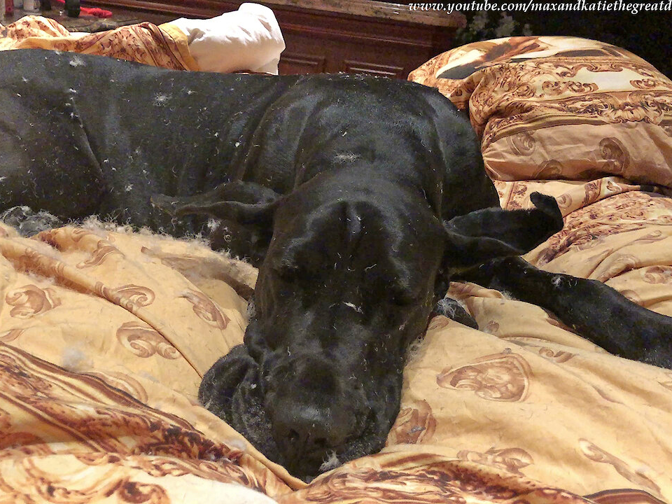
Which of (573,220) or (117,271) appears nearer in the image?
(117,271)

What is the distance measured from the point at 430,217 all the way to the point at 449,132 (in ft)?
1.49

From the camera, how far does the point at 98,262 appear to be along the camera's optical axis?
135cm

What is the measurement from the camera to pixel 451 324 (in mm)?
1315

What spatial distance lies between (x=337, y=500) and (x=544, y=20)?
323 centimetres

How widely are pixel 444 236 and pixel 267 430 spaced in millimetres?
563

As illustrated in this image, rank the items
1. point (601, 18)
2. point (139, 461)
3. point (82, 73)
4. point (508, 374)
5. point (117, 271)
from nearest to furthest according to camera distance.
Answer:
point (139, 461) → point (508, 374) → point (117, 271) → point (82, 73) → point (601, 18)

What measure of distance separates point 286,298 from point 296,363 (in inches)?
6.5

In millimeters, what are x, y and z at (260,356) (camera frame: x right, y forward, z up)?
(-137, 1110, -188)

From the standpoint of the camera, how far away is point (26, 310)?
112 centimetres

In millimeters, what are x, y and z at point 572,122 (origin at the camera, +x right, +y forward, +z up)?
(861, 2281, 474)

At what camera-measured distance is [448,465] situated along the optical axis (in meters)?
0.84

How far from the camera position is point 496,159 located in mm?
2326

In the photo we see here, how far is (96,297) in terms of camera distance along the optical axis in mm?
1211

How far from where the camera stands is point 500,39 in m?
2.95

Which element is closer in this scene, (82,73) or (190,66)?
(82,73)

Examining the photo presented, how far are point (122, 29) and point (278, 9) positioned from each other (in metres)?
1.68

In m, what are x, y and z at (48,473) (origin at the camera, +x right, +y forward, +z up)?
(-0.29, 0.62, -0.22)

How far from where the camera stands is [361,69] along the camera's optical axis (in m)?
4.24

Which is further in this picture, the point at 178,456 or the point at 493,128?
the point at 493,128

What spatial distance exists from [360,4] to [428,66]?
1.22 m

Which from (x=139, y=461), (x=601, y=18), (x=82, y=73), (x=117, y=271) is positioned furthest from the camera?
(x=601, y=18)

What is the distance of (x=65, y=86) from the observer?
195 centimetres
